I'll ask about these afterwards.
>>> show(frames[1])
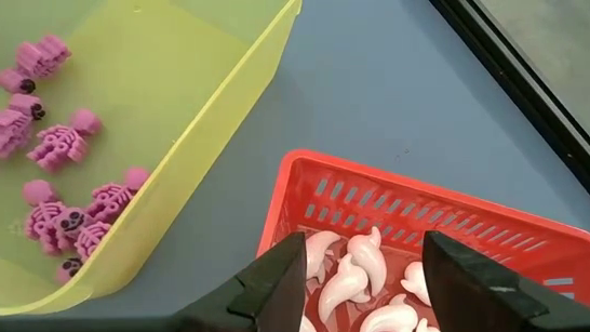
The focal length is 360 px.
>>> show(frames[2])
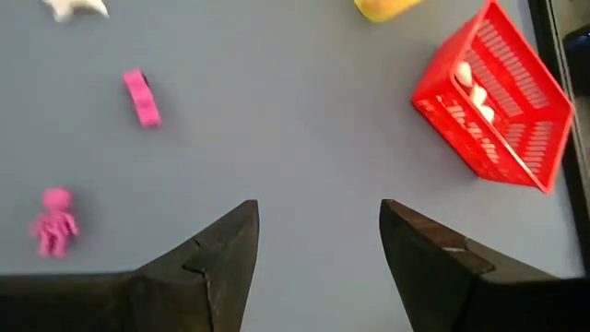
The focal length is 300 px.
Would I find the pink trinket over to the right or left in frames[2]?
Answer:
Left
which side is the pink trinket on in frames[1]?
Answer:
Left
